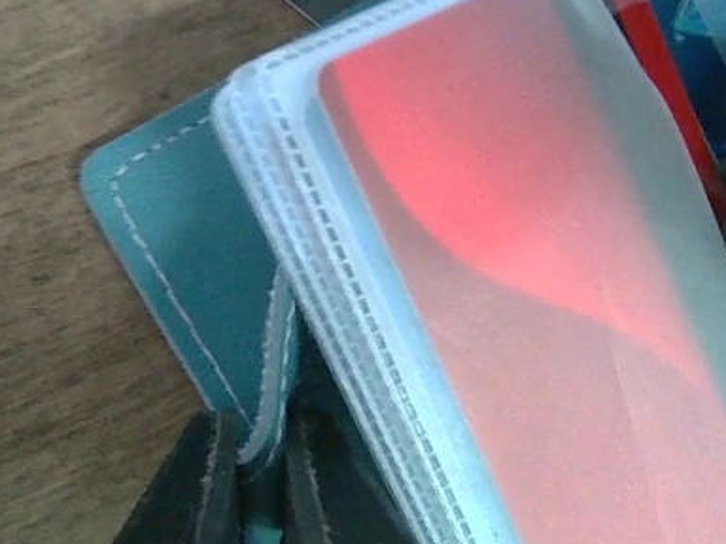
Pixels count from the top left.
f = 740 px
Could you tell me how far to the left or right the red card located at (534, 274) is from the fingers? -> About 3.3 centimetres to the right.
